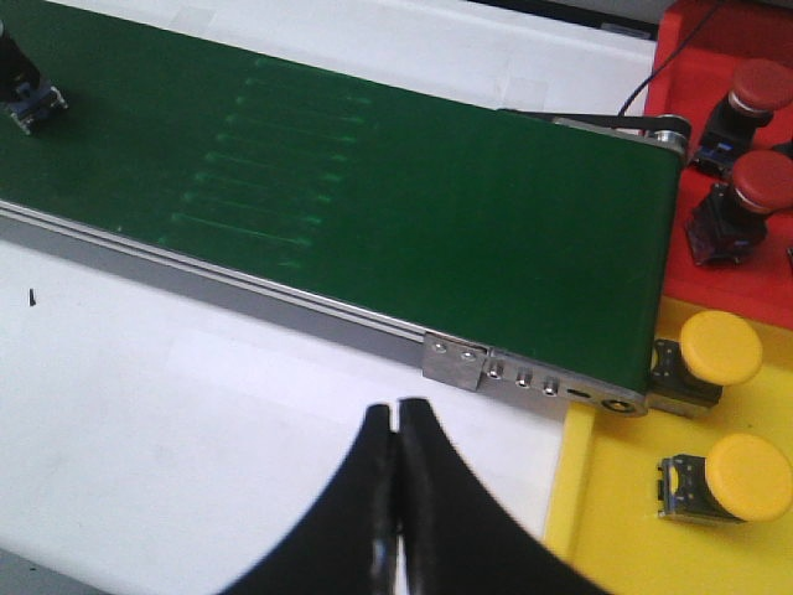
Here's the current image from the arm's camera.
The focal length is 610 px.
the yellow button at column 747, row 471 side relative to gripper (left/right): Right.
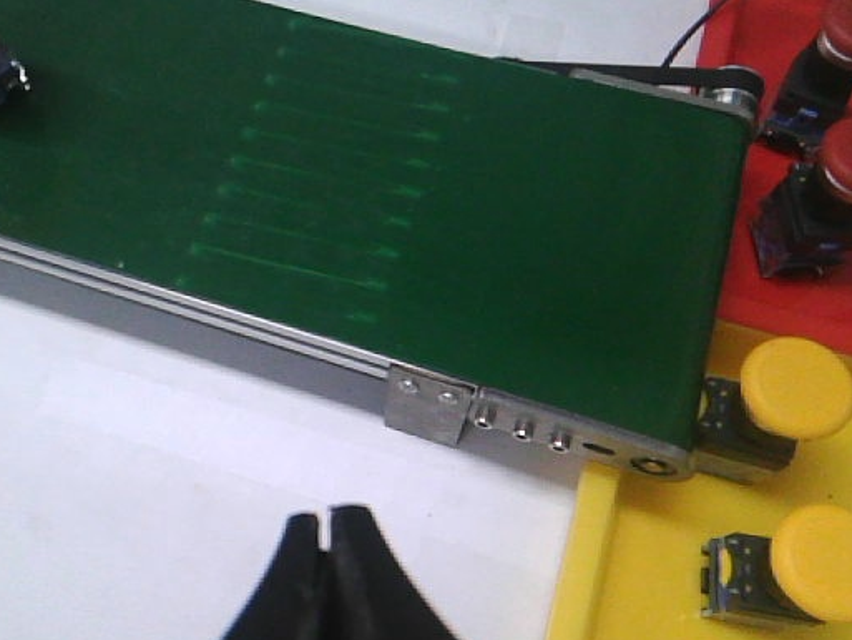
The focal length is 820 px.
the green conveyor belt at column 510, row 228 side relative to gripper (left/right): Right.
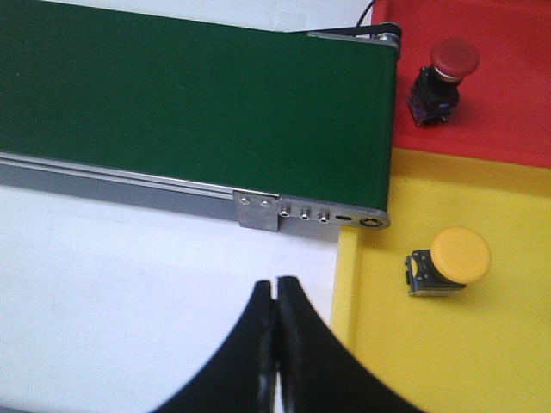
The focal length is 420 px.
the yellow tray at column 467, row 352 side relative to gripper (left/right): Right.
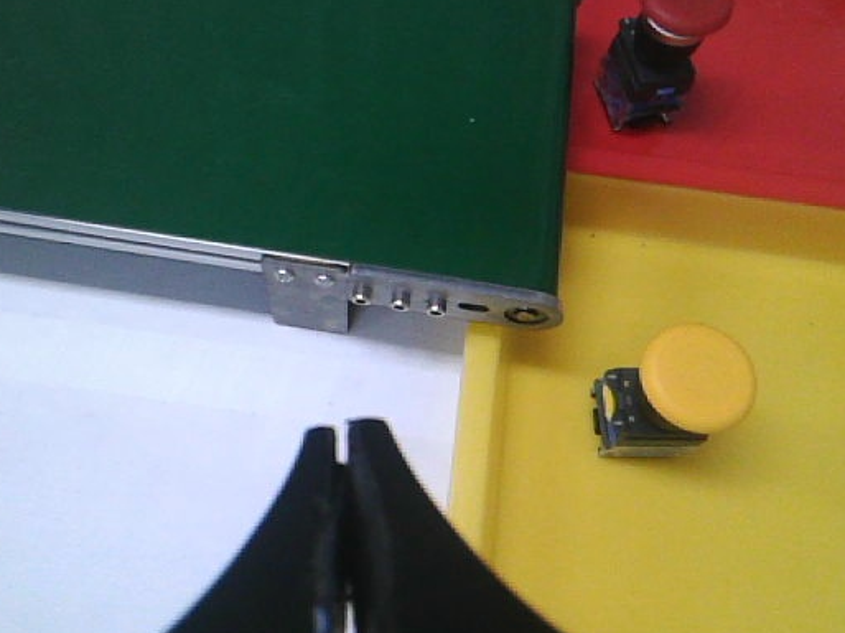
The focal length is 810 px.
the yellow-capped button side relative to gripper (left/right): Right.
